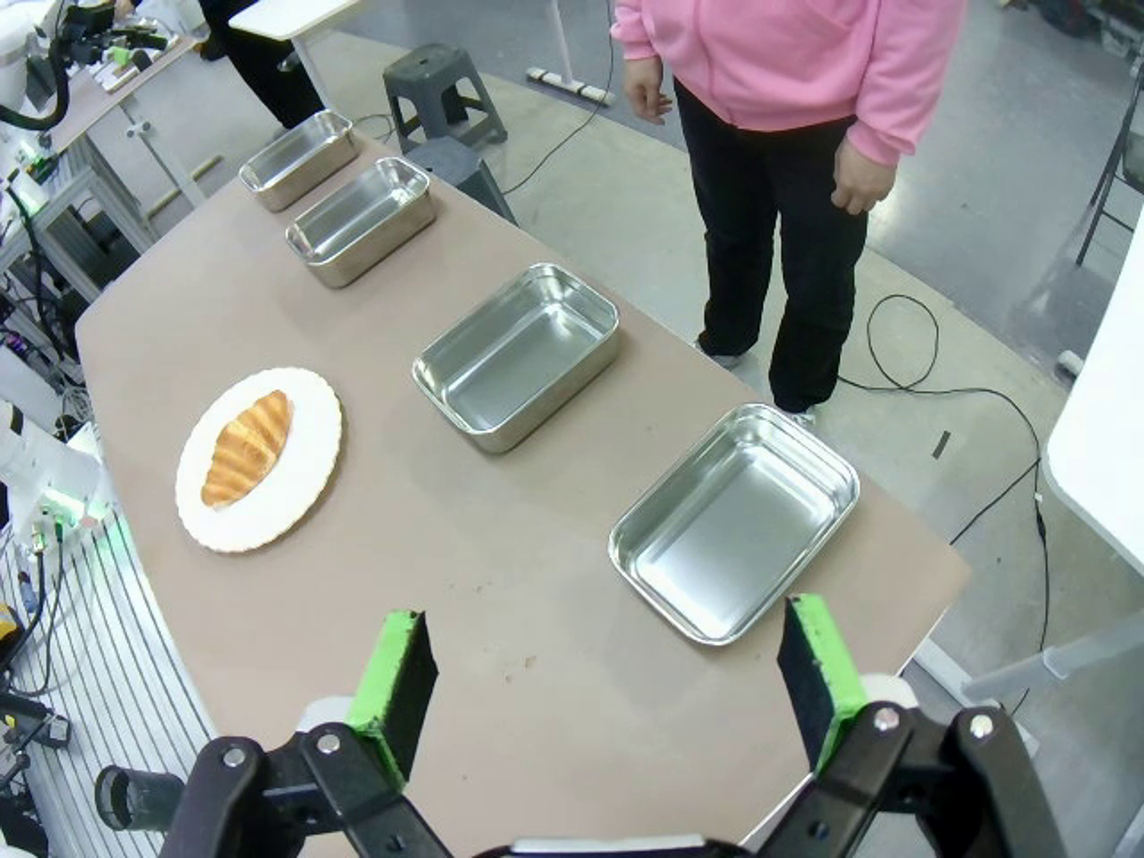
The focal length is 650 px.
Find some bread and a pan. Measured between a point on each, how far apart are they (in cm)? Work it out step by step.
Bread: at (247, 449), depth ≈ 62.3 cm
Pan: at (665, 572), depth ≈ 51.7 cm
Difference across the image ≈ 43.0 cm
Depth difference = 62.3 − 51.7 = 10.6 cm
Distance = √(difference across the image² + depth difference²) = √(43.0² + 10.6²) = 44.3 cm
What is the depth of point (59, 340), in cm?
173.9
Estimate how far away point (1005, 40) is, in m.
2.230
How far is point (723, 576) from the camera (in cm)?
50.7
